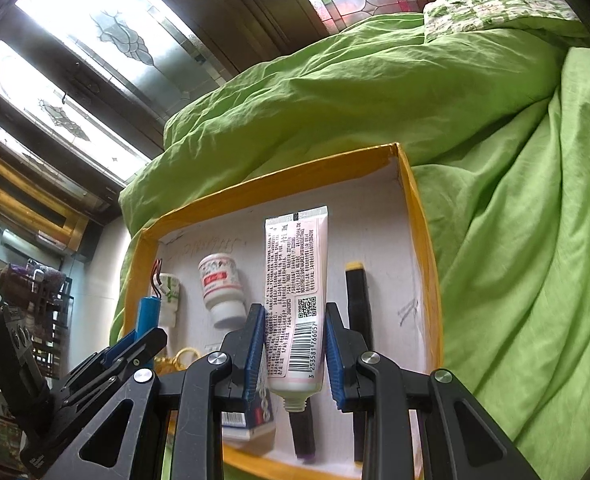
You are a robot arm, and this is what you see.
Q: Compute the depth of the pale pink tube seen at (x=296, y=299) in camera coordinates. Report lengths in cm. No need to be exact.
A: roughly 11 cm
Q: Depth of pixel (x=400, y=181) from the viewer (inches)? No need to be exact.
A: roughly 7 in
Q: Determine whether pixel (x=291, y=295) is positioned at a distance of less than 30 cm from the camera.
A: yes
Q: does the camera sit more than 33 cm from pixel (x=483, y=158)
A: no
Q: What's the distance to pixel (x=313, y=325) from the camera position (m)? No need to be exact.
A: roughly 0.10 m
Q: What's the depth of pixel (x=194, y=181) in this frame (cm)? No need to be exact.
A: roughly 31 cm
